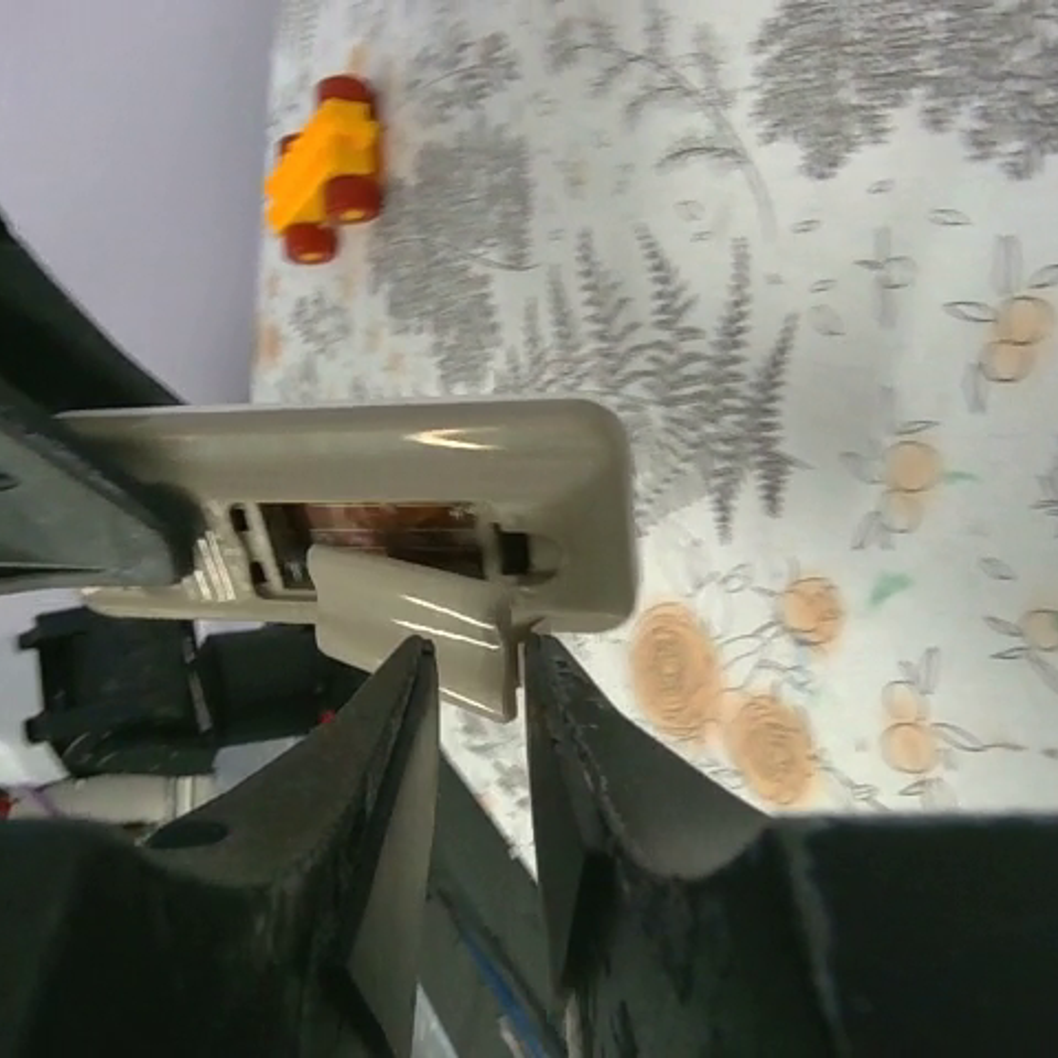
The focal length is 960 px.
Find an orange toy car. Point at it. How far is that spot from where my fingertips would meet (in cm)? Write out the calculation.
Where the fingertips would meet: at (479, 657), depth: about 14.9 cm
Orange toy car: at (322, 188), depth: about 44.5 cm
Ahead = object depth - fingertip depth = 44.5 - 14.9 = 29.6 cm
Right of the fingertips: about -7.5 cm
Down from the fingertips: about -18.3 cm
Distance = sqrt(ahead^2 + right^2 + down^2) = sqrt(29.6^2 + (-7.5)^2 + (-18.3)^2) = 35.6 cm
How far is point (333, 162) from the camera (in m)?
0.43
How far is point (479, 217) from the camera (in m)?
0.36
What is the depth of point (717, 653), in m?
0.26
